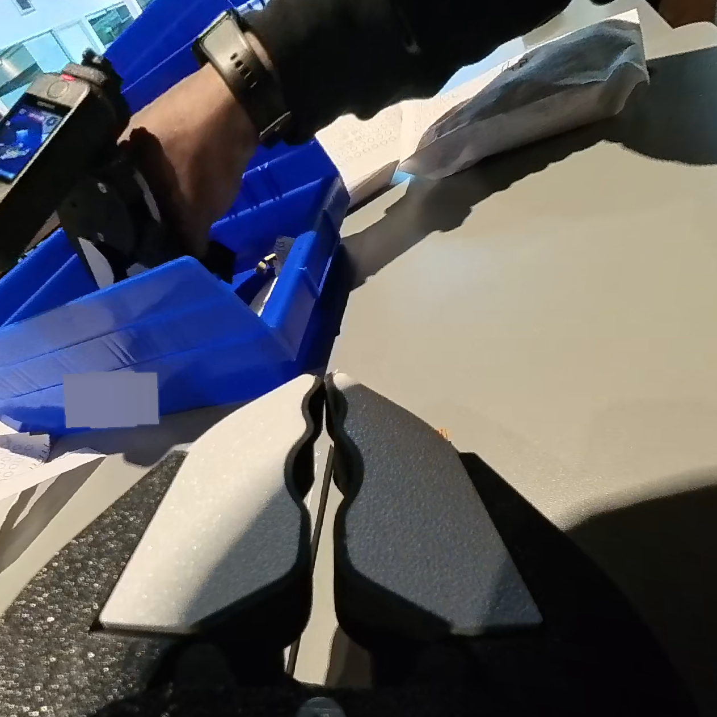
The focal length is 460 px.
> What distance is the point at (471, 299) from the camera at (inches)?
11.1 inches
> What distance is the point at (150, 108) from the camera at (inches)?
11.4 inches
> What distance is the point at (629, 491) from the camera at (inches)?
6.4 inches
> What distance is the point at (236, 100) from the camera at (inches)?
11.4 inches
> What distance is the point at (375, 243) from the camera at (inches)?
15.3 inches
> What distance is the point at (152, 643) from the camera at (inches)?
2.1 inches
